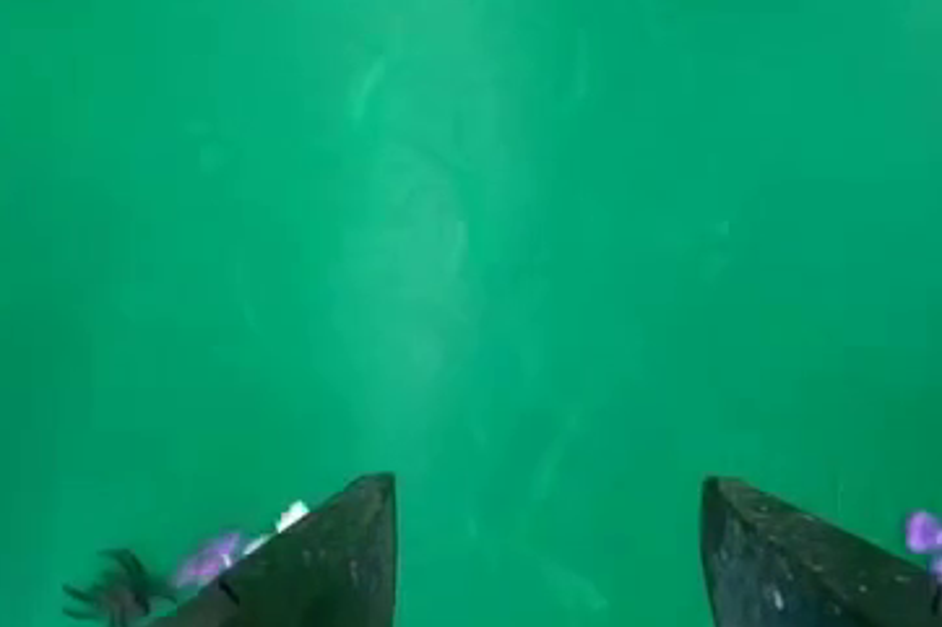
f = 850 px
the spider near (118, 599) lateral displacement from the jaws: left: 11.8 cm
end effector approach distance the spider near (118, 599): 11.7 cm
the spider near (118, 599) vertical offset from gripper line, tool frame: down: 9.8 cm
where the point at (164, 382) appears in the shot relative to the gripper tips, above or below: above
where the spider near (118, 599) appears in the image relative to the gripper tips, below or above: below
